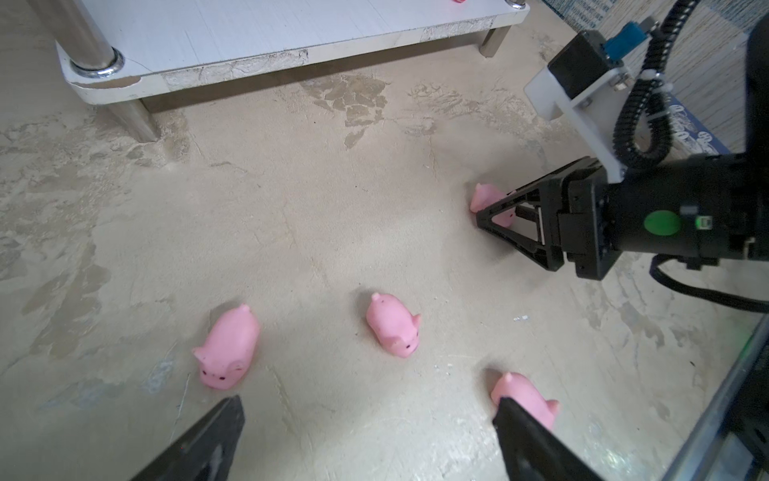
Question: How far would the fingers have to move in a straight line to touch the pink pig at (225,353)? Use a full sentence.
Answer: The gap between the jaw tips and the pink pig at (225,353) is about 11.7 cm.

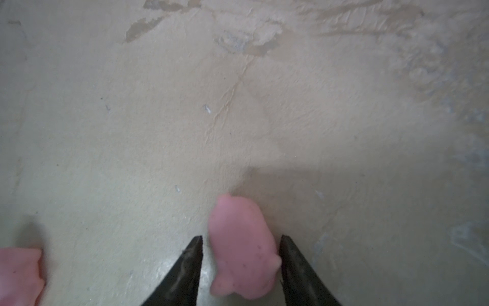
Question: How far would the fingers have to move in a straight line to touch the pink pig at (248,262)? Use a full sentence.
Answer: The gap between the jaw tips and the pink pig at (248,262) is about 1.5 cm.

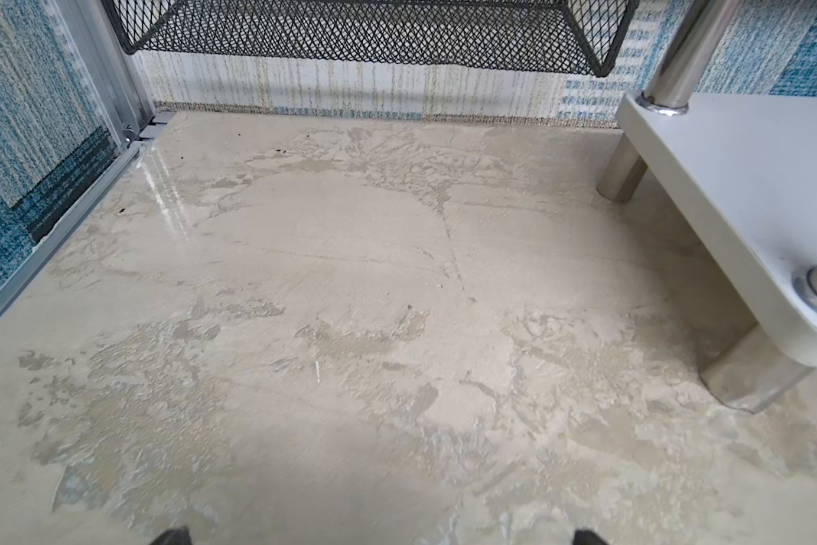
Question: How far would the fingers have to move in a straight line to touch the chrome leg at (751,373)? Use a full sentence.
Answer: The gap between the jaw tips and the chrome leg at (751,373) is about 18.7 cm.

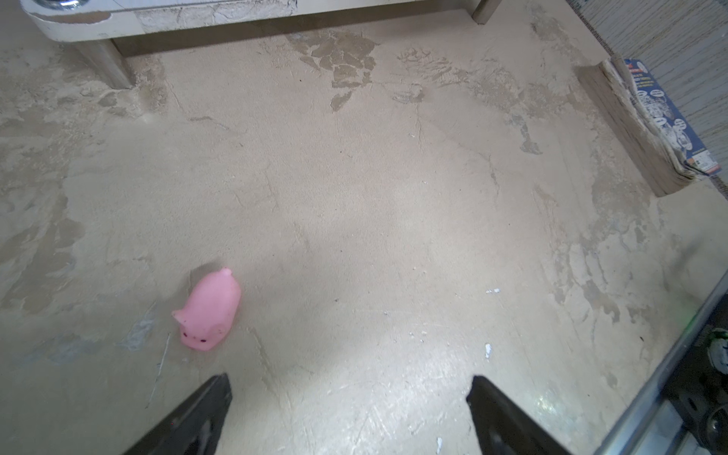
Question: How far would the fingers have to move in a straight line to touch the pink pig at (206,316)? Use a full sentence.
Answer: The gap between the jaw tips and the pink pig at (206,316) is about 10.9 cm.

